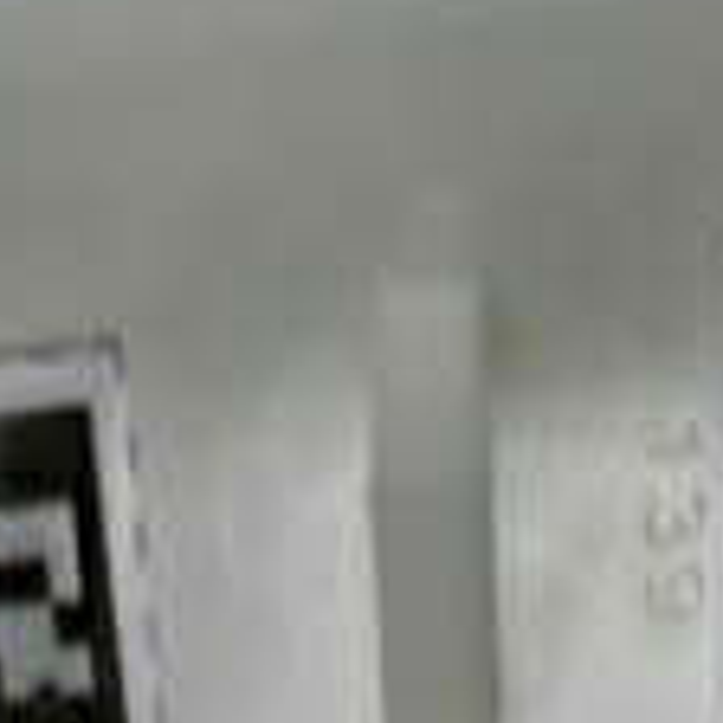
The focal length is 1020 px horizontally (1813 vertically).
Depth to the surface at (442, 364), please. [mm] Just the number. 72
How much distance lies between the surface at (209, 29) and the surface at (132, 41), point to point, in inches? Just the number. 0.2
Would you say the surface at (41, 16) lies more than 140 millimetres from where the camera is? no
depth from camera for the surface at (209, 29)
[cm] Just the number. 7.7
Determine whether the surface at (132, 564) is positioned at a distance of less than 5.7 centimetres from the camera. no
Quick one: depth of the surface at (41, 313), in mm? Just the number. 83
